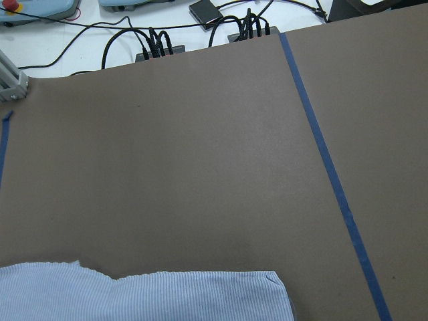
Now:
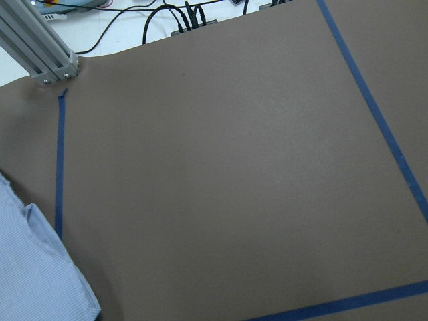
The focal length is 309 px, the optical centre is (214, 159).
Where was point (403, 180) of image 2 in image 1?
[349, 238]
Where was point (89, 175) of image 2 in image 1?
[26, 210]
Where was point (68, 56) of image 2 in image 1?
[16, 77]
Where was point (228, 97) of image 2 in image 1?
[182, 134]
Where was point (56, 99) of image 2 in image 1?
[0, 122]
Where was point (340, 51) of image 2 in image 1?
[298, 95]
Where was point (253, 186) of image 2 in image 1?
[198, 235]
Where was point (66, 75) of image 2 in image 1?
[13, 96]
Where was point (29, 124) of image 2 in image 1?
out of view
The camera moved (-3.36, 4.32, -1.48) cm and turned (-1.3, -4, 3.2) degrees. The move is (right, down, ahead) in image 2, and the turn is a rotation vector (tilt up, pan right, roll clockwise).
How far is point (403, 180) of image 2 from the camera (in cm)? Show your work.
Match in image 1: (349, 238)
Lens distortion: small
With the camera's turn undone = (349, 238) rotated by (1.3, 4, -3.2) degrees = (379, 225)
Parallax in y = 225 - 180 = 45 px
Pixels from centre = 225 - 159 = 66 px
Depth = (focal length * move down - pixels from centre * move ahead) / parallax = (309 * 4.32 - 66 * (-1.48)) / 45 = (1334.88 - (-97.68)) / 45 = 1432.56 / 45 = 31.8 cm
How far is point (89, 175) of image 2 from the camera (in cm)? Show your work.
Match in image 1: (26, 210)
Lens distortion: small
With the camera's turn undone = (26, 210) rotated by (1.3, 4, -3.2) degrees = (58, 210)
Parallax in y = 210 - 175 = 35 px
Pixels from centre = 210 - 159 = 51 px
Depth = (focal length * move down - pixels from centre * move ahead) / parallax = (309 * 4.32 - 51 * (-1.48)) / 35 = (1334.88 - (-75.48)) / 35 = 1410.36 / 35 = 40.3 cm
